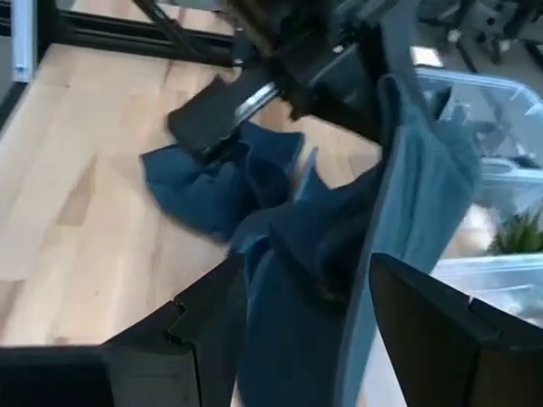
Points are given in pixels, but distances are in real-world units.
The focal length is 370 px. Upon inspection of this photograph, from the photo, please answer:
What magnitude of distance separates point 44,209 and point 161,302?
0.183 m

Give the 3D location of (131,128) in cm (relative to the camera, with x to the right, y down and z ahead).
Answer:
(-20.2, -10.9, 53.3)

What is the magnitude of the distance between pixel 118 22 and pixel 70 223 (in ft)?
1.347

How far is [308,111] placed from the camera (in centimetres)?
18.2

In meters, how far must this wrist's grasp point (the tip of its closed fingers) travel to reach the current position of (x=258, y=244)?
0.258

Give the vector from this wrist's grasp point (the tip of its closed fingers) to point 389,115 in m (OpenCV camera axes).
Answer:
(0.042, -0.059, 0.059)

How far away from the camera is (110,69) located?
60.0cm

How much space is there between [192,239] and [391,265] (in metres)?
0.376

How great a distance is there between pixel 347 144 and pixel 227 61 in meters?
0.261

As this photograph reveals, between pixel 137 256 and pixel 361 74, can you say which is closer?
pixel 361 74

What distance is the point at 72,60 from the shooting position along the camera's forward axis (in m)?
0.595

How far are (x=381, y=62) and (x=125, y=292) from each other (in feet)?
1.138

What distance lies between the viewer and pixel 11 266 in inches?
15.29

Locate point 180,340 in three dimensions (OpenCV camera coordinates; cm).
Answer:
(-1.4, 2.2, 5.8)

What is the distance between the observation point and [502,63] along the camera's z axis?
9.033ft

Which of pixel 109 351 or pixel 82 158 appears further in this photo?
pixel 82 158

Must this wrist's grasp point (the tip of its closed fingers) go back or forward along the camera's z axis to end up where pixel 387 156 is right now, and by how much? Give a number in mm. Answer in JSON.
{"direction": "forward", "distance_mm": 60}

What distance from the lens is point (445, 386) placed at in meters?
0.067

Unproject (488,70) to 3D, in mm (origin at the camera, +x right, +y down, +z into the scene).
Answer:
(1598, -981, 2627)

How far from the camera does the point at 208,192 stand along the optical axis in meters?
0.455

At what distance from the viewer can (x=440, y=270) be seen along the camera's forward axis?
29.8 centimetres

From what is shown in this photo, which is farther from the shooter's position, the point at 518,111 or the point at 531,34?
the point at 531,34

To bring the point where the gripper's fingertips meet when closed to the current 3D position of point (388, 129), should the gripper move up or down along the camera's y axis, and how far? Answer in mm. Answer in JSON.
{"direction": "up", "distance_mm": 53}

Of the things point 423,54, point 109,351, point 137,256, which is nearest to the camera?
point 109,351

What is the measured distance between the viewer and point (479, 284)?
0.320m

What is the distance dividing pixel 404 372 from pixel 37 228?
44.7 centimetres

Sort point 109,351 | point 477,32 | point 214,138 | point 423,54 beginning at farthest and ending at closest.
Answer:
point 477,32
point 423,54
point 214,138
point 109,351
